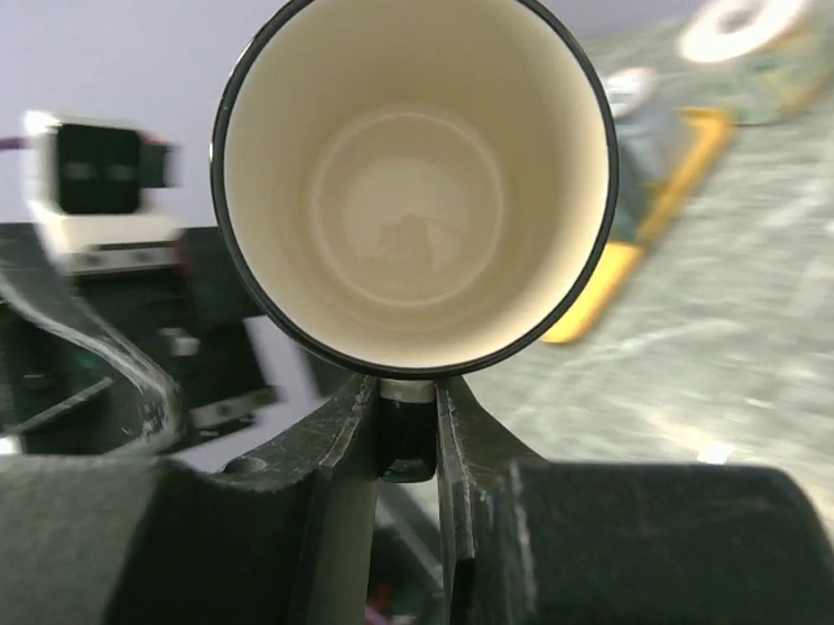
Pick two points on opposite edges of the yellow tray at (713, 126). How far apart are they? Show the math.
Physical size ~ 28.9 cm
Opposite edges: (572, 342), (715, 109)
Size in the image = sqrt((715 - 572)**2 + (342 - 109)**2) = 273 px
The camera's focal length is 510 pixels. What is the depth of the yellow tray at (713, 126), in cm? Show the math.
Distance = focal length * physical size / size in the image = 510 * 28.9 / 273 = 54.0 cm
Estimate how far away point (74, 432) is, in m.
0.172
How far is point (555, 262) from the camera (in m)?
0.127
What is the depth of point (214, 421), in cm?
22.3
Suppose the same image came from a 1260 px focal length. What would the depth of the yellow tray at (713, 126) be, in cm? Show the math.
Distance = focal length * physical size / size in the image = 1260 * 28.9 / 273 = 133.4 cm
